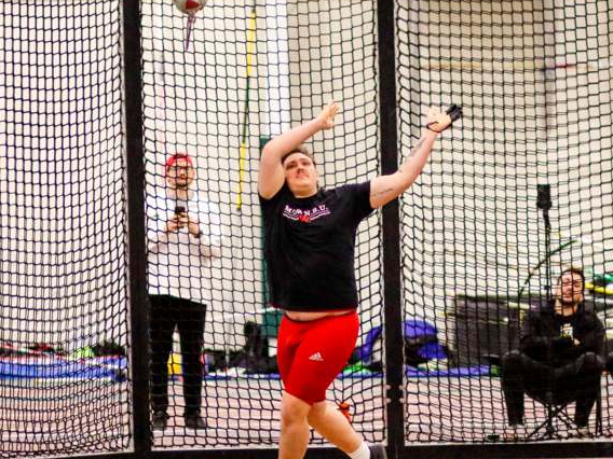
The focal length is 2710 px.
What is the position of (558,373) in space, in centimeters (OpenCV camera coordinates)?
(158, 90, 1696)

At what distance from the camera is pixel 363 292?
2623 cm

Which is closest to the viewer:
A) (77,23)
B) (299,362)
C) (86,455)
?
(299,362)

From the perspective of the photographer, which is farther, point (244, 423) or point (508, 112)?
point (508, 112)

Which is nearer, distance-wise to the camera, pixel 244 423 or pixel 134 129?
pixel 134 129

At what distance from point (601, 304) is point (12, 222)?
5797mm

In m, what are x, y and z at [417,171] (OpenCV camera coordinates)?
(0.52, -0.27, 12.63)

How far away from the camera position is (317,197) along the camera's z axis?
42.5 feet

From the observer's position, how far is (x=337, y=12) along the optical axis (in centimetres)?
2860

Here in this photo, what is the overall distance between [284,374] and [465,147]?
17.1 meters

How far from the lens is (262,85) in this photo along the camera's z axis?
88.0 ft

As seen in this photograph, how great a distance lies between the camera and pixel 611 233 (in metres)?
30.7

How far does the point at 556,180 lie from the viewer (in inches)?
1194

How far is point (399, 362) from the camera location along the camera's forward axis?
51.9 ft

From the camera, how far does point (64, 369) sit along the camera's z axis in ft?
83.6

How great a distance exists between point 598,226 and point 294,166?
18136mm

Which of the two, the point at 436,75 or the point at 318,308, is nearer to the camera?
the point at 318,308

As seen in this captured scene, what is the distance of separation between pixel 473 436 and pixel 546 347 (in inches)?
30.7

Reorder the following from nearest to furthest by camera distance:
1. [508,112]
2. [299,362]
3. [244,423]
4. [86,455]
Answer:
[299,362]
[86,455]
[244,423]
[508,112]

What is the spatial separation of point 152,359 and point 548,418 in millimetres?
2456

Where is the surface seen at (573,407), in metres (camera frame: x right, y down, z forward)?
(2.11, 1.41, 21.40)

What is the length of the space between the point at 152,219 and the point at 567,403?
285 cm

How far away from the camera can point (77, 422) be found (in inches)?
884
